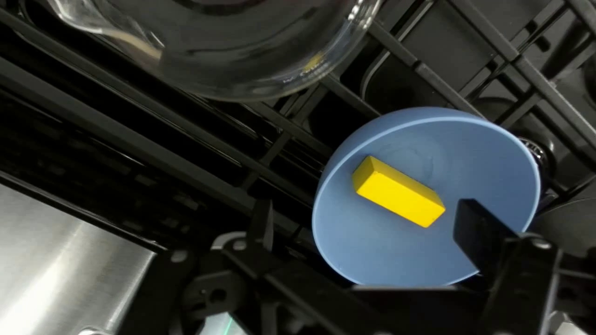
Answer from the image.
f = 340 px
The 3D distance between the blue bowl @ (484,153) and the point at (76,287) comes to 0.322 meters.
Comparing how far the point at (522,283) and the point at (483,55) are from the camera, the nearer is the point at (522,283).
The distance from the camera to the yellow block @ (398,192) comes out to 0.295 meters.
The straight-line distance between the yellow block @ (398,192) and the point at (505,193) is 0.080 meters.
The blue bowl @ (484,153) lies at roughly 0.263 meters from the camera.
